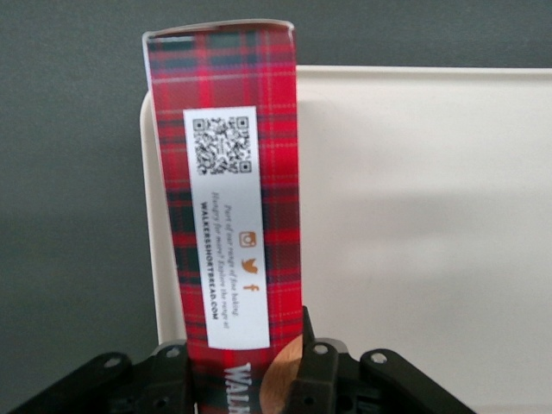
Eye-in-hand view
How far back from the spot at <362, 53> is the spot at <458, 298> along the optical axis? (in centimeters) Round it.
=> 3 centimetres.
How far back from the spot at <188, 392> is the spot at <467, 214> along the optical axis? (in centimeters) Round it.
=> 13 centimetres.
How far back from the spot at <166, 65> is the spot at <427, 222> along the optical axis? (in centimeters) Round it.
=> 15 centimetres.
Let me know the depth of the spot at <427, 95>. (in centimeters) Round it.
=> 21 centimetres.
